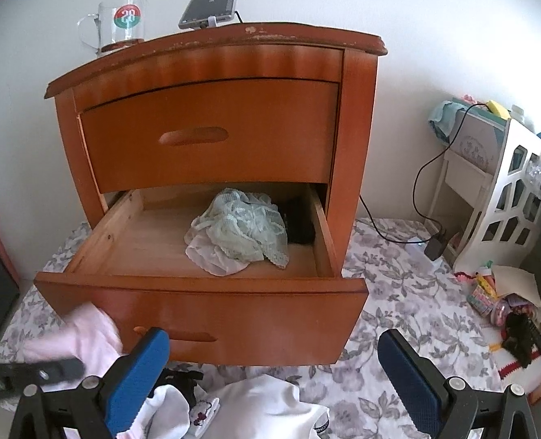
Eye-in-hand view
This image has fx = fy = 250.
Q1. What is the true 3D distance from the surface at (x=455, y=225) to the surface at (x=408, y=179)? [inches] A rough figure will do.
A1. ~12 inches

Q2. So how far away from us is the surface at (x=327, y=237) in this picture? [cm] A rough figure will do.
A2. ~31 centimetres

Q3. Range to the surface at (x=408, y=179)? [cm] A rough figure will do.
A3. ~71 centimetres

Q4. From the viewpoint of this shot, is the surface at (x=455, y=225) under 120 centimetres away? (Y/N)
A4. Y

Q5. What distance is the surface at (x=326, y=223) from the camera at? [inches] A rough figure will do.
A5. ~13 inches

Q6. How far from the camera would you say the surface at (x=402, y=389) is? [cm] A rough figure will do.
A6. ~7 centimetres

